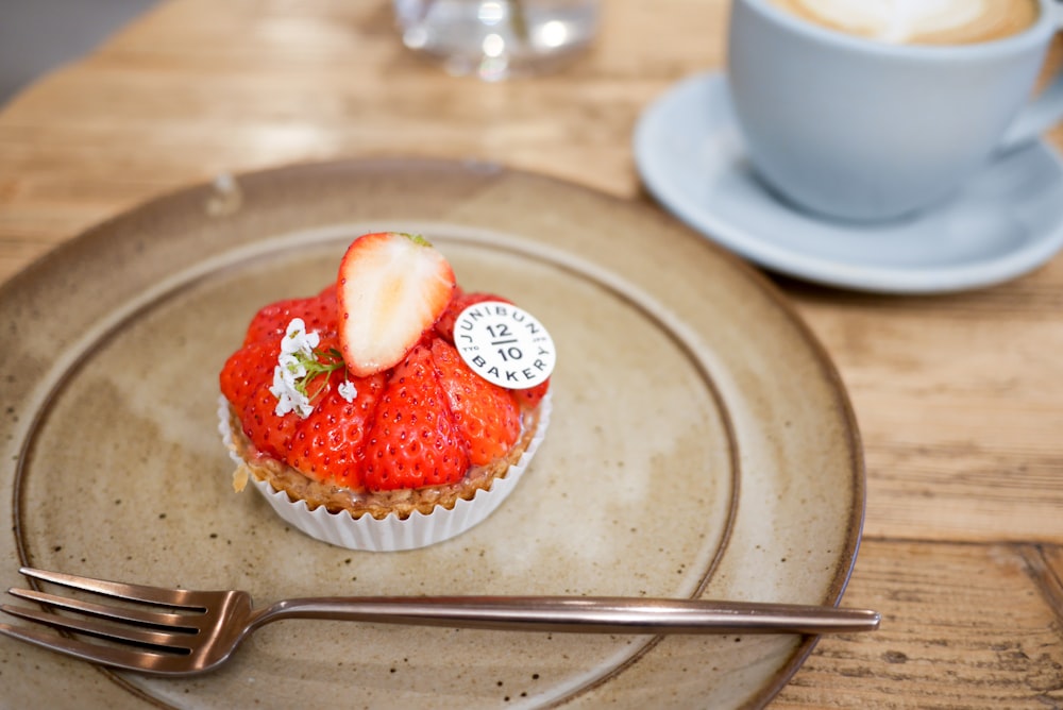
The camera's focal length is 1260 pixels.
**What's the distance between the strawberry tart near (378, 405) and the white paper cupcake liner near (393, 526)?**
Roughly 28 millimeters in a straight line.

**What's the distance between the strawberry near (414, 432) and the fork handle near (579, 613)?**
Roughly 56 millimeters in a straight line.

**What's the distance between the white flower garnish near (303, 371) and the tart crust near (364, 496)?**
Roughly 32 millimeters in a straight line.

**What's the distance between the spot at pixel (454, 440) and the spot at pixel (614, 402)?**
Roughly 57 millimeters in a straight line.

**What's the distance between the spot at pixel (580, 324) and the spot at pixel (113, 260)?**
Roughly 128 millimeters in a straight line.

